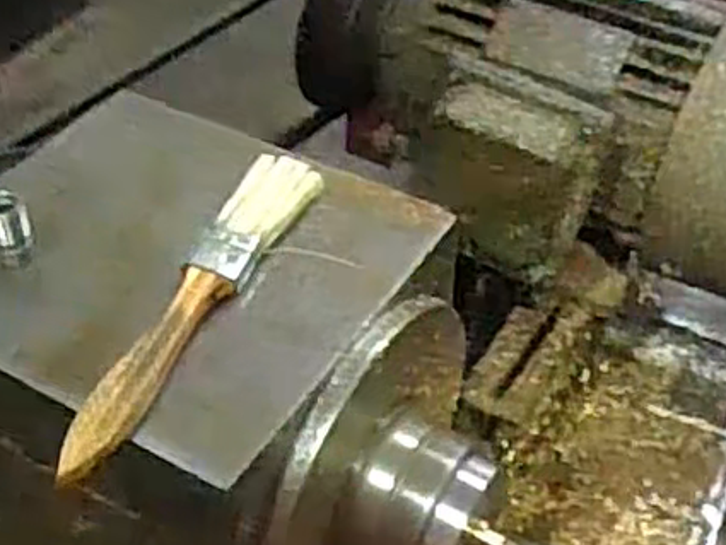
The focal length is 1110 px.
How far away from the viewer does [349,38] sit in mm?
749

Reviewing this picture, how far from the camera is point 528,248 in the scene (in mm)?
647

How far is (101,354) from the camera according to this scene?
0.38 metres

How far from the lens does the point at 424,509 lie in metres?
0.40

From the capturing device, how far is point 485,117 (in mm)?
619

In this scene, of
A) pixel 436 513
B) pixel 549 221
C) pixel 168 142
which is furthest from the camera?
pixel 549 221

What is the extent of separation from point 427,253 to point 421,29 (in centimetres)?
30.1

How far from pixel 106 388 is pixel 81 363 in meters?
0.03

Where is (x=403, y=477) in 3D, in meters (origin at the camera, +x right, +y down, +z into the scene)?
(0.015, 0.076, 0.410)

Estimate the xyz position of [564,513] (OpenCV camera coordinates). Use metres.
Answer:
(0.126, 0.151, 0.701)

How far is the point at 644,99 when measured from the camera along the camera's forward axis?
631 mm

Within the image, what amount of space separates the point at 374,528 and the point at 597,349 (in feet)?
1.43

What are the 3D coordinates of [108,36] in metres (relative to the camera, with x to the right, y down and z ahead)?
(-0.585, -0.542, 2.520)

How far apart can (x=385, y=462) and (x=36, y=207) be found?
0.551 feet

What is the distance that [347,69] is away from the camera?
2.482 ft

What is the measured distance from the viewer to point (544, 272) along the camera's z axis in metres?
0.67

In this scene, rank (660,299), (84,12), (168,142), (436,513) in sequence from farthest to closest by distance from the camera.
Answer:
(84,12) > (660,299) > (168,142) > (436,513)

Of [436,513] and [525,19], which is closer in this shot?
[436,513]

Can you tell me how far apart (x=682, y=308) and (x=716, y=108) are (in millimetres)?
259

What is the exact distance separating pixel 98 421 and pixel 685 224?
15.89 inches

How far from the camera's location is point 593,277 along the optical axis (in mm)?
718

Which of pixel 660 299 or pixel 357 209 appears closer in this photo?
pixel 357 209
